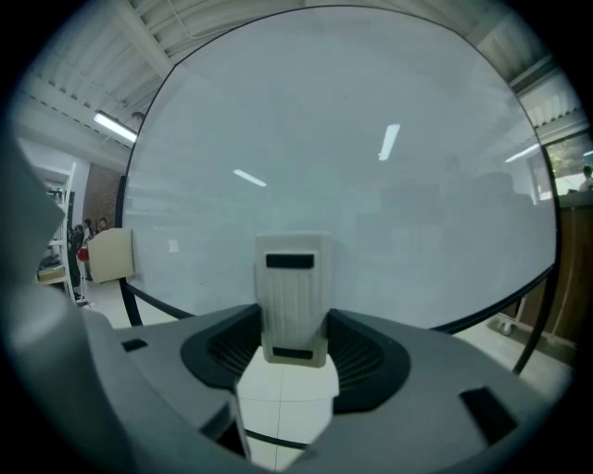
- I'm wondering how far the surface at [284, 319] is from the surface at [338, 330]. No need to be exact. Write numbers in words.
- three centimetres
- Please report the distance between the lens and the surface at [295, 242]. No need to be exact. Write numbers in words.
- nine centimetres
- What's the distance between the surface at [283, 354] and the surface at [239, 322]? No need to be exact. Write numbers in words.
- five centimetres
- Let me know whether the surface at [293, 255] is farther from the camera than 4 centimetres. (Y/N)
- Y
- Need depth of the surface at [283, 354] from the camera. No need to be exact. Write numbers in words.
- eight centimetres
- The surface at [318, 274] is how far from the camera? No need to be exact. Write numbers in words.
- eight centimetres
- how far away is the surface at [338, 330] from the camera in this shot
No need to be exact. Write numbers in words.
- seven centimetres
